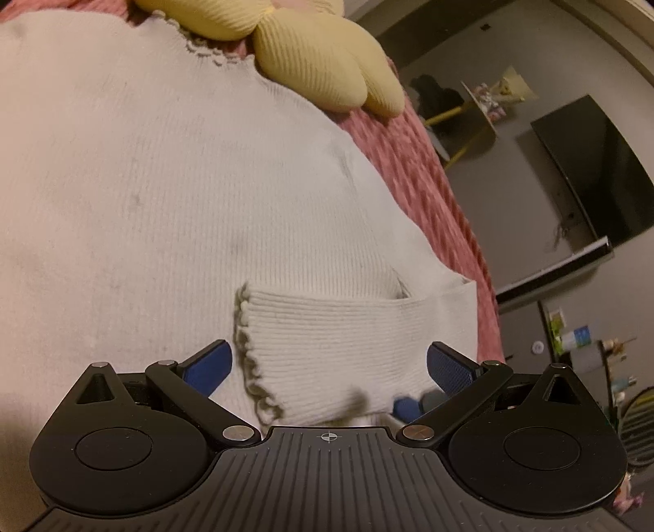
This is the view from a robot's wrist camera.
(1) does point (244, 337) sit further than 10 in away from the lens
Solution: no
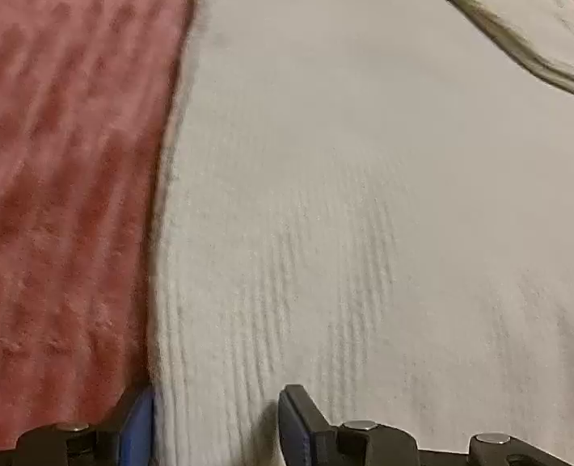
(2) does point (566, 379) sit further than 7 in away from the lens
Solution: yes
